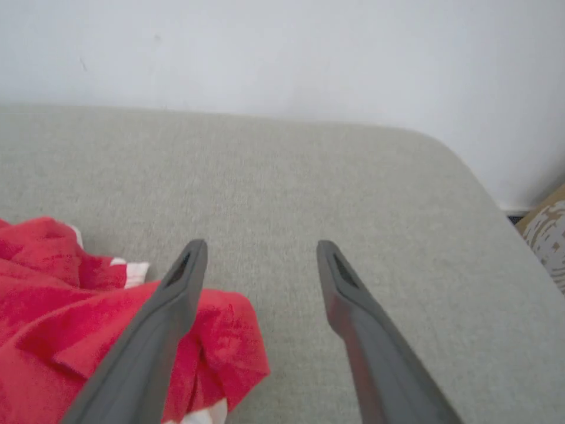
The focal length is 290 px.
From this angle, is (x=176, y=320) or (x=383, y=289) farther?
(x=383, y=289)

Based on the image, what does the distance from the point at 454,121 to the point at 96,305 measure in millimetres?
663

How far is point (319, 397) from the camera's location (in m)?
0.18

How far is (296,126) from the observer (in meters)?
0.38

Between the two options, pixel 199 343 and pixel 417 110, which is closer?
pixel 199 343

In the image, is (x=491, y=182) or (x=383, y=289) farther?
(x=491, y=182)

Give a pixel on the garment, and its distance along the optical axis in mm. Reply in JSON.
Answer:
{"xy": [5, 318], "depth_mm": 124}

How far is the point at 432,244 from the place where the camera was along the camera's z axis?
279 millimetres

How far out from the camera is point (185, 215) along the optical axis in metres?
0.24

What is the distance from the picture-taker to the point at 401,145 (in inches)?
15.82

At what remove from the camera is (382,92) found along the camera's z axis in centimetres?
52.7

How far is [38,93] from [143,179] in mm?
389

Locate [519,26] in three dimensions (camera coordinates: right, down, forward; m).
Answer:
(0.372, -0.292, 0.459)

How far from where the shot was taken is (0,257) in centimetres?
14.6

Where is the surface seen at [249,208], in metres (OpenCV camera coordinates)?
(-0.031, -0.003, 0.261)

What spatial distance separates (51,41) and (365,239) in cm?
52.7

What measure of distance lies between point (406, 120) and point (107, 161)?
1.725 feet

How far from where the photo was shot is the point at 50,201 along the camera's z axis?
0.23 m
